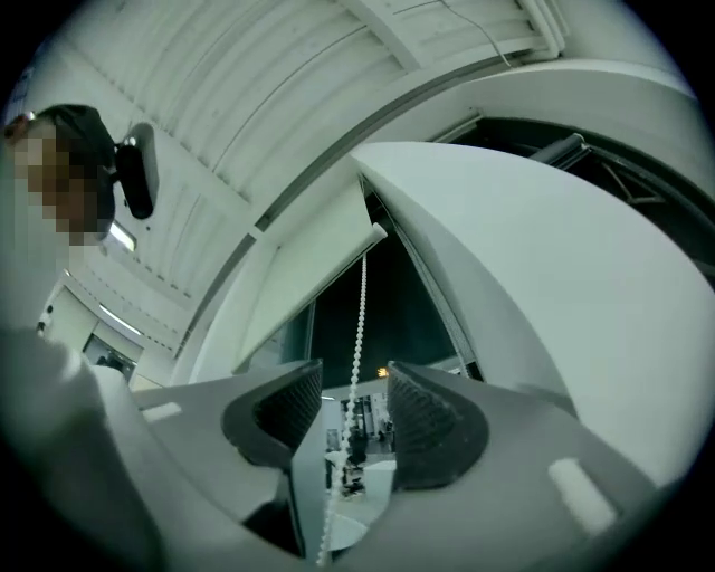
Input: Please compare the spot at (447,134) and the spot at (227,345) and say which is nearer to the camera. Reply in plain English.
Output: Closer: the spot at (227,345)
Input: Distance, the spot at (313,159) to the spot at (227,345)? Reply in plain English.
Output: roughly 106 centimeters
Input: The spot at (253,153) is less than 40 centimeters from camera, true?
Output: No
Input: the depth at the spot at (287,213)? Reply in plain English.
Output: Looks like 98 centimeters.
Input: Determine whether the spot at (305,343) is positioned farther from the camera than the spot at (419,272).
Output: Yes
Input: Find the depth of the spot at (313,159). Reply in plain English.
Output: 86 centimeters or so.
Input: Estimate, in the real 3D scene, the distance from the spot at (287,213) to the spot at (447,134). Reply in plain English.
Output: 105 centimeters or so.
